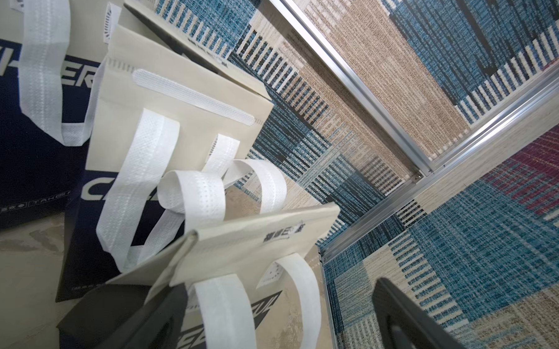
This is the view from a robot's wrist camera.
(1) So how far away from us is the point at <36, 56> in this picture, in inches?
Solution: 5.9 in
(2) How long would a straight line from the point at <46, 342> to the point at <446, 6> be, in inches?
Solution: 29.3 in
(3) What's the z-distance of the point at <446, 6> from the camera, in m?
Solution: 0.408 m
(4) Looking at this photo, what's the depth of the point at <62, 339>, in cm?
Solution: 20.4 cm
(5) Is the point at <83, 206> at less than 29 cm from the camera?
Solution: Yes
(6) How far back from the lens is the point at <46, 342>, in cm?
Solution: 20.2 cm
